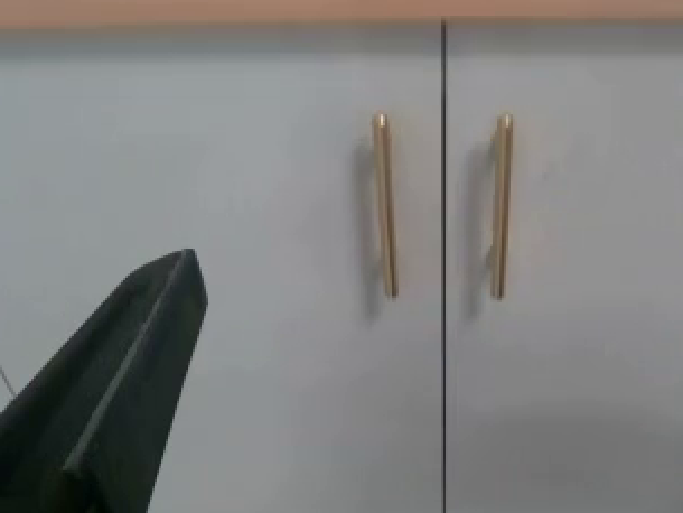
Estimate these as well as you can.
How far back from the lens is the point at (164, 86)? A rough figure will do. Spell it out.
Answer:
fifty centimetres
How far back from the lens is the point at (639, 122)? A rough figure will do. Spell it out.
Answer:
forty-seven centimetres
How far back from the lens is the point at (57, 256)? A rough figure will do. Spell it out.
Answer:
sixty centimetres
